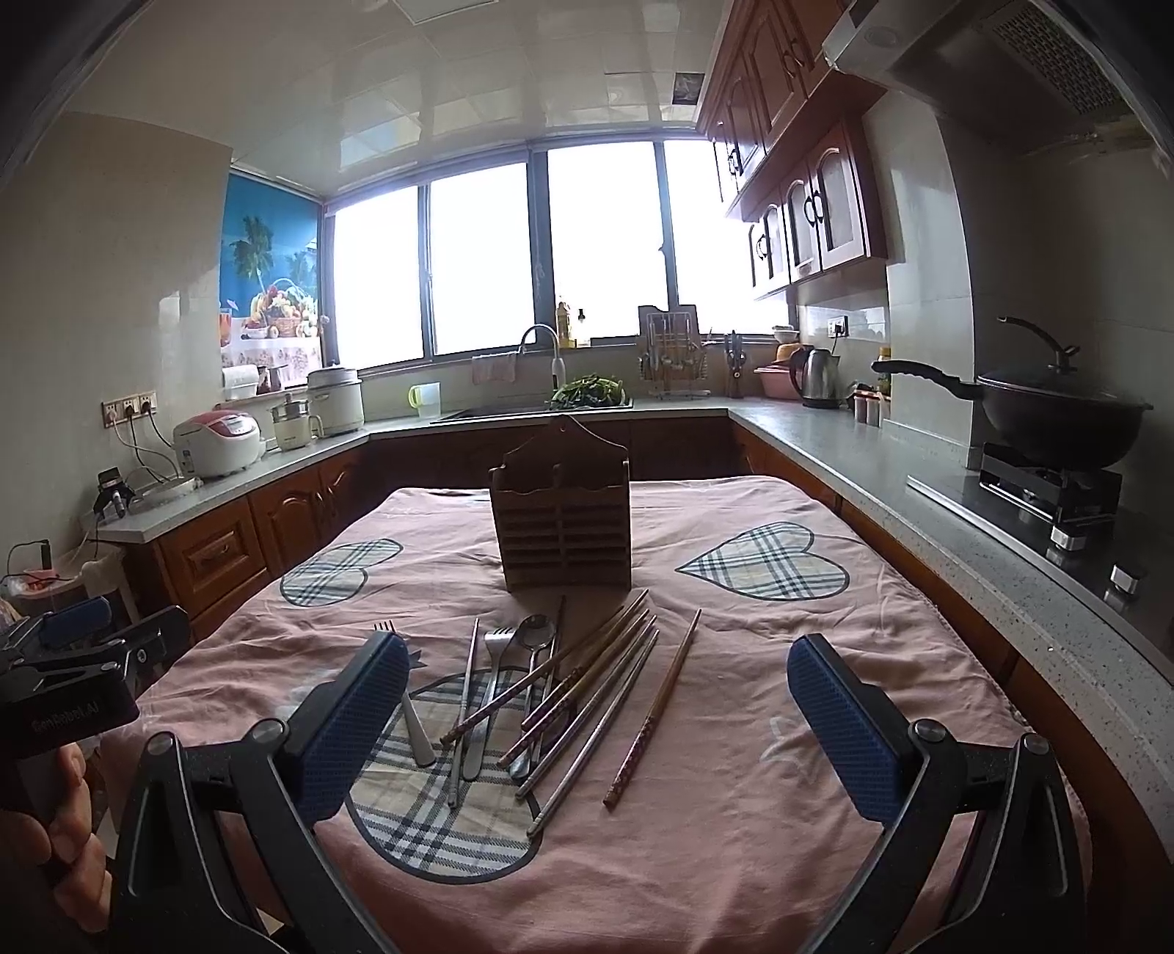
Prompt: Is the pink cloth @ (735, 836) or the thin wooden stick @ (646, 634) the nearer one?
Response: the pink cloth

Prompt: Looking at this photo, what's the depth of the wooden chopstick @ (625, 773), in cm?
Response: 24.8cm

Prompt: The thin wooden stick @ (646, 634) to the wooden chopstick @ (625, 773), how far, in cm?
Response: 15.7cm

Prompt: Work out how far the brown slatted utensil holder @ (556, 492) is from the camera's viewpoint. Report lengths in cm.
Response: 45.9cm

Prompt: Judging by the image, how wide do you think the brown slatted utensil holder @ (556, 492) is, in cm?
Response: 14.3cm

